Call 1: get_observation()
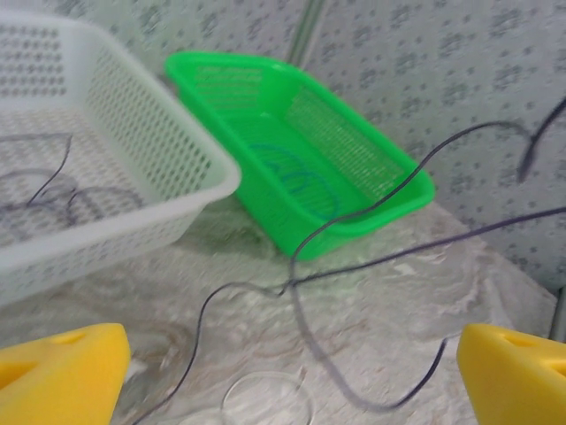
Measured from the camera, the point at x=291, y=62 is 836 millimeters away.
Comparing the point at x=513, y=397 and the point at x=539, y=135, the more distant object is the point at x=539, y=135.
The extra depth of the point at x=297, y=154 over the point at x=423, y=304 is 144 millimeters.
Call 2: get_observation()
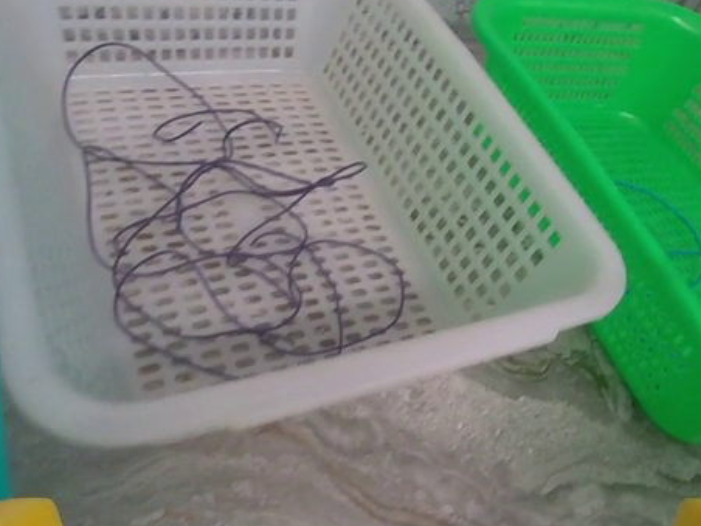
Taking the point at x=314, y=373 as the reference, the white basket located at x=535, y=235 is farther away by 110 millimeters.
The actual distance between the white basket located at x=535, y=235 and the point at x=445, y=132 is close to 93 millimeters.
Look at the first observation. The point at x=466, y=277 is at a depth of 522 millimeters.
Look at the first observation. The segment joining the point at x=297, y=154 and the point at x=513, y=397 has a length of 537 millimeters.
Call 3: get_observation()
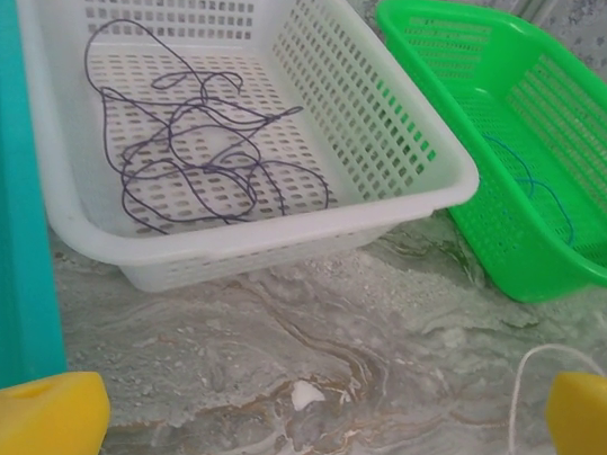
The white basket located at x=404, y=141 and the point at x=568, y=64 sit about 317 millimeters from each other.
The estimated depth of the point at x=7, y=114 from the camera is 213 millimeters.
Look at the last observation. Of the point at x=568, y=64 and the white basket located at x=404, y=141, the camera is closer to the white basket located at x=404, y=141.
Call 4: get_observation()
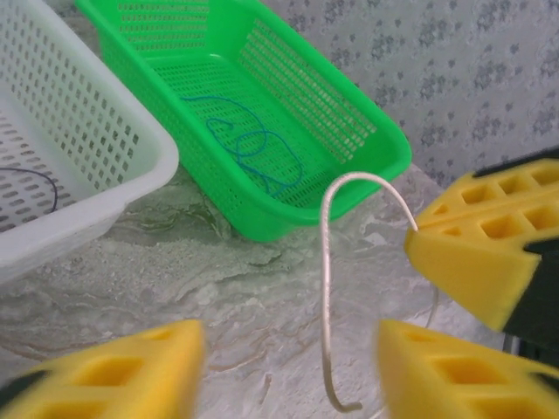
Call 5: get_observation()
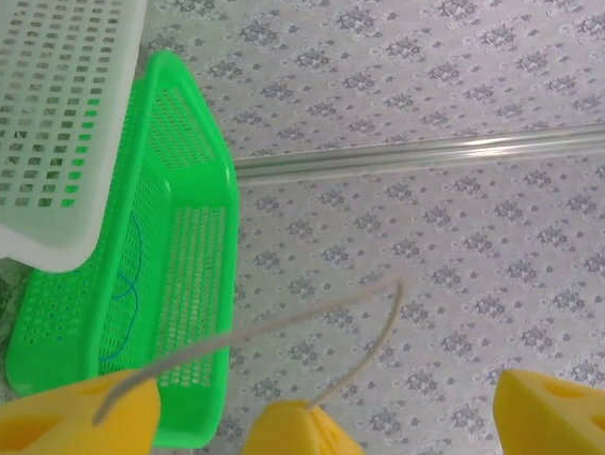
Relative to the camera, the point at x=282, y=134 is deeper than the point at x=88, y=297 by 468 millimeters.
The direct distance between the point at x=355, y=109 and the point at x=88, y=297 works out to 538 millimeters.
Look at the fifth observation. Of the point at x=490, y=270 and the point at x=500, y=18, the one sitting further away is the point at x=490, y=270.
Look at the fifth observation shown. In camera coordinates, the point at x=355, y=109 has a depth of 714 millimeters.
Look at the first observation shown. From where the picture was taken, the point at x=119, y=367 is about 91 millimeters away.
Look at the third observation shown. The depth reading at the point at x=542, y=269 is 326 millimeters.
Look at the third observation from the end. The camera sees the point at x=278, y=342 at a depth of 301 millimeters.
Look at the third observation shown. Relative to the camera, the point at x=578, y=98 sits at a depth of 505 millimeters.
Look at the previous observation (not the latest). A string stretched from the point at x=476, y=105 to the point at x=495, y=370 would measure 616 millimeters.
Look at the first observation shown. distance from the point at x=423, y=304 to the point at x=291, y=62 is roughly 641 millimeters
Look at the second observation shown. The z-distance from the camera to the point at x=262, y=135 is 436 millimeters.
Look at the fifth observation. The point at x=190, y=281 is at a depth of 556 millimeters.
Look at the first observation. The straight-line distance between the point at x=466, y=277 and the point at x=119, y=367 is 538 millimeters.
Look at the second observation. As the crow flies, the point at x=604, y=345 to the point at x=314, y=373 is 248 millimeters.
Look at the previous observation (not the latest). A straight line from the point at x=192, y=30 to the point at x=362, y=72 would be 331 millimeters long.
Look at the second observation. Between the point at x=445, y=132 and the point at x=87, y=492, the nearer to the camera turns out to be the point at x=87, y=492.
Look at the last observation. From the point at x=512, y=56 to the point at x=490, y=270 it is 349 millimeters.
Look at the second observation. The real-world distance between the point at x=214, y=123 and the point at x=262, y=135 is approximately 34 millimeters.
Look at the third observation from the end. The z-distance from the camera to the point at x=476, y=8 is 527 millimeters.
